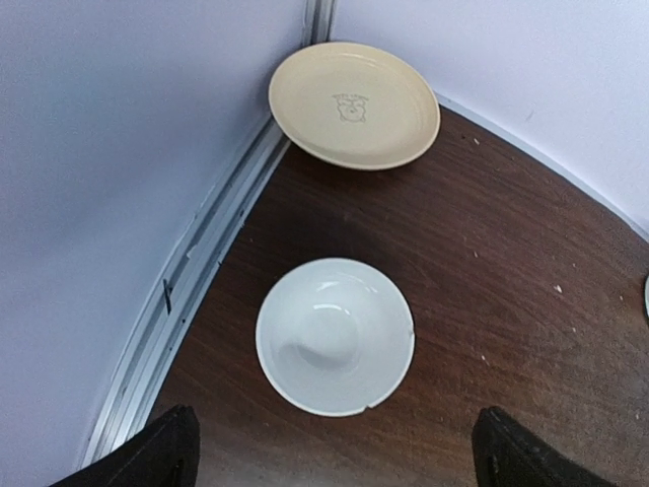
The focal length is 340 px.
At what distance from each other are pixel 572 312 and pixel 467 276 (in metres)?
0.16

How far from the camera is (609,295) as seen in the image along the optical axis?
1.195 ft

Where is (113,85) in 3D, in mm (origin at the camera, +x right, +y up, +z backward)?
(-129, 98, -154)

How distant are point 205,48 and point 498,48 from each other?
1.085ft

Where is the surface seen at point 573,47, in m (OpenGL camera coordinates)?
(0.275, 0.237, -0.275)

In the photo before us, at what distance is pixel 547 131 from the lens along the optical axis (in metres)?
0.40

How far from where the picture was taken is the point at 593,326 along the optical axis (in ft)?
1.14

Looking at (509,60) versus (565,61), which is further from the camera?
(509,60)

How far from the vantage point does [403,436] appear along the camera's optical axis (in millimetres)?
282

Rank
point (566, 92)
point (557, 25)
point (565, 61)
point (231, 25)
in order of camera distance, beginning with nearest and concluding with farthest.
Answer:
point (231, 25) → point (557, 25) → point (565, 61) → point (566, 92)

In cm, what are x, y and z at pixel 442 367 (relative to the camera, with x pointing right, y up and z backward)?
(10.5, -11.0, -30.7)

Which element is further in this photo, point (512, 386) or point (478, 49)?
point (478, 49)

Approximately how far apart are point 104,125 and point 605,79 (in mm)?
498

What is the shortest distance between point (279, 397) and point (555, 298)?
1.077 feet

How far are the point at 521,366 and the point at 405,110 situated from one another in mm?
324

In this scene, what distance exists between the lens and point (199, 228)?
0.34m

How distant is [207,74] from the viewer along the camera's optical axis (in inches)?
9.70

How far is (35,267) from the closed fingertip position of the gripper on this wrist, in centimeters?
19.0

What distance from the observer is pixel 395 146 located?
363mm

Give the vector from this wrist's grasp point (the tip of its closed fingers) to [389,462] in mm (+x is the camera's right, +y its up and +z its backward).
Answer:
(51, -139, -180)

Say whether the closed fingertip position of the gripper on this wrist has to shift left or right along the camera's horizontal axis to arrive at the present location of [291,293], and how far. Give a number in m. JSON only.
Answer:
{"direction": "left", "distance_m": 0.033}

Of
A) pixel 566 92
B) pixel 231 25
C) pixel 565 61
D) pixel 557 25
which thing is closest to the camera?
pixel 231 25

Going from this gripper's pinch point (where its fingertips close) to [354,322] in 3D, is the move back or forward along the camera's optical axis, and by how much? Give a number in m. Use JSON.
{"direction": "forward", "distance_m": 0.187}

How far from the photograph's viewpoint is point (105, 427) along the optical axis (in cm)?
25.3

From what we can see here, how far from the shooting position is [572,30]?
0.26 m

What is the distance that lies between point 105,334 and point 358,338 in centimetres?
22.5
